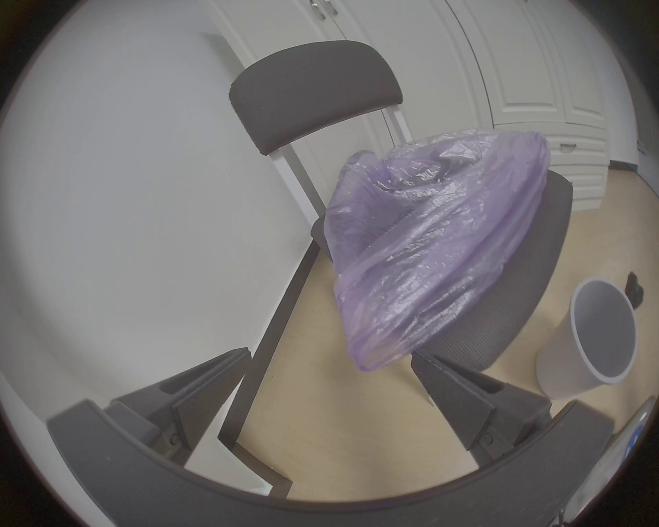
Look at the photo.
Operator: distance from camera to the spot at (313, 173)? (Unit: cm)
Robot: 75.3
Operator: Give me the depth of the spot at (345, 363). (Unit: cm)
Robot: 55.1
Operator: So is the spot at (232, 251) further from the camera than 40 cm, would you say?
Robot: Yes
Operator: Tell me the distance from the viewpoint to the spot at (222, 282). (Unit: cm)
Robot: 57.8
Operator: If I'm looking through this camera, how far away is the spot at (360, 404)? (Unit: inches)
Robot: 16.9
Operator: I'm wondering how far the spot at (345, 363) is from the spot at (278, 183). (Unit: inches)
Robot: 35.0
